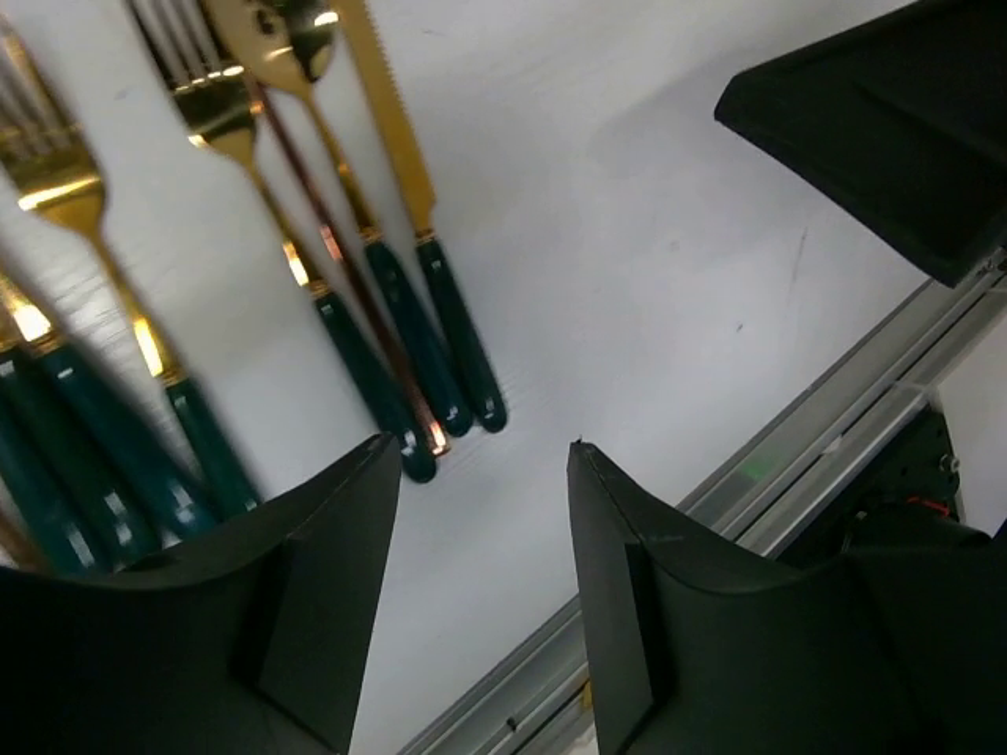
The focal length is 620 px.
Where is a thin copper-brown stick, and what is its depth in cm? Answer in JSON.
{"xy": [326, 227], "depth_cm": 21.9}
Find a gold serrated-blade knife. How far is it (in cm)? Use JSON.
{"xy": [397, 132], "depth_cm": 22.6}
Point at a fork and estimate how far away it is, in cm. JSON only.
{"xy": [47, 158], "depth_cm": 18.0}
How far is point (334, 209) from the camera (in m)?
0.221
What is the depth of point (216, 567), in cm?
7.3
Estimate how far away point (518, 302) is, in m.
0.260
